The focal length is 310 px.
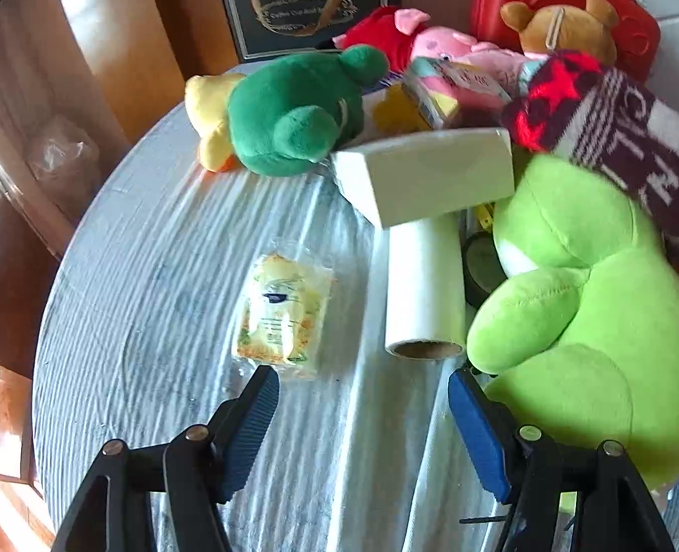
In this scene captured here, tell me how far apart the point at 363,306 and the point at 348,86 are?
6.26 inches

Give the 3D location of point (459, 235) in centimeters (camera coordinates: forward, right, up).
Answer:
(18.6, 7.6, 2.7)

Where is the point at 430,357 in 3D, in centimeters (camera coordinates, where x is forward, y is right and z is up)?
(16.5, 5.1, -4.6)

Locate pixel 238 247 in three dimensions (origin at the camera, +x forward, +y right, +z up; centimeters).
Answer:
(23.7, -8.0, 2.3)

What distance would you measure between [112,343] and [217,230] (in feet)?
0.454

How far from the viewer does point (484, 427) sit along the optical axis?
0.072m

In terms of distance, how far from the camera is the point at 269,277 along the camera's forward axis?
0.188m

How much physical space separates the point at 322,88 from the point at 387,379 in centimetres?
19.6

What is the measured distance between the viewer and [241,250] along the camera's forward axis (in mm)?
234

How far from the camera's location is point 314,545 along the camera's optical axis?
12.8 cm

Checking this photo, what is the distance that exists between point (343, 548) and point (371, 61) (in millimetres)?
320

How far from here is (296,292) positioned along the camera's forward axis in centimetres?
18.0

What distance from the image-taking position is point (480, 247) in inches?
7.20

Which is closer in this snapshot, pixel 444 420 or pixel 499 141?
pixel 499 141

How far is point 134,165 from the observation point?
33.1 cm

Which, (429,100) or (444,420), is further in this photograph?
(429,100)

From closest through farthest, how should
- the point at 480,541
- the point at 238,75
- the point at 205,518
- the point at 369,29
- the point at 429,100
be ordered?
the point at 205,518
the point at 480,541
the point at 429,100
the point at 238,75
the point at 369,29

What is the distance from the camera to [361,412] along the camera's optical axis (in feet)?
0.544

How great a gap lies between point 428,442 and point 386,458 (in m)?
0.026

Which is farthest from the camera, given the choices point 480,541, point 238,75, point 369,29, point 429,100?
point 369,29

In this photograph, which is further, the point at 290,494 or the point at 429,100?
the point at 429,100

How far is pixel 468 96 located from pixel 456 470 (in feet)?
0.790

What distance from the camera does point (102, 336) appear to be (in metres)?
0.212
